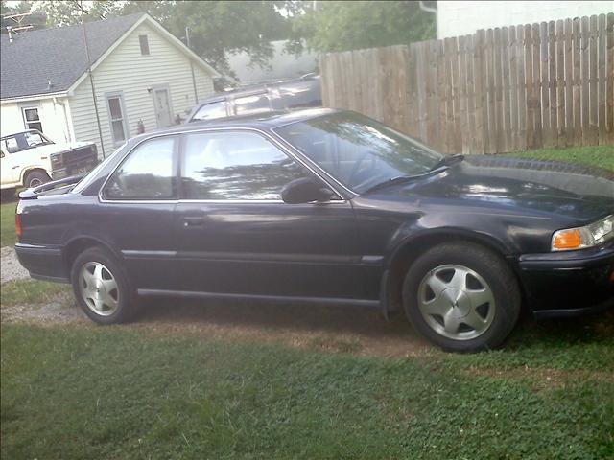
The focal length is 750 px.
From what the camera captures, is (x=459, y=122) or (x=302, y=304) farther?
(x=459, y=122)

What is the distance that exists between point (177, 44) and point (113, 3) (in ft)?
2.87

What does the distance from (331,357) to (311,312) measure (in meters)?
1.04

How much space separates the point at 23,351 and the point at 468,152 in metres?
5.25

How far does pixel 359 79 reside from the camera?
9.09m

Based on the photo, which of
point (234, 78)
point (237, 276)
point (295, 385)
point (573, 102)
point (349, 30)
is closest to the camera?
point (295, 385)

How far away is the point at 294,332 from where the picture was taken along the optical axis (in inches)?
216

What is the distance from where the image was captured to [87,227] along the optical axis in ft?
19.6

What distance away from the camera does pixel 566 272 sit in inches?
165

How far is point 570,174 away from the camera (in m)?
5.01

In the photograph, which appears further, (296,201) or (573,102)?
(573,102)

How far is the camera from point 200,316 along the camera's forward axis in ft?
20.2

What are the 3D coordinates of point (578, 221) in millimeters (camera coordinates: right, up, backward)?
(1537, 46, -4254)

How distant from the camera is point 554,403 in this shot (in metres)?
3.78

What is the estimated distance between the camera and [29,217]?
20.6ft

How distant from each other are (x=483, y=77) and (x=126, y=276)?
5155 millimetres

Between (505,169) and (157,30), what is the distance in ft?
9.06

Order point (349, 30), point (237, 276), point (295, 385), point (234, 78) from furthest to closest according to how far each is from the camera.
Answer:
point (349, 30) → point (234, 78) → point (237, 276) → point (295, 385)

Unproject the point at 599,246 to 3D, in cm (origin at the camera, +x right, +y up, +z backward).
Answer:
(165, -9, -425)

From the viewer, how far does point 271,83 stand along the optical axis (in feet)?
29.1

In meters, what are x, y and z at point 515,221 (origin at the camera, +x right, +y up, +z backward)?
(1.21, 0.05, -4.35)

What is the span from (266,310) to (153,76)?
2.01 metres
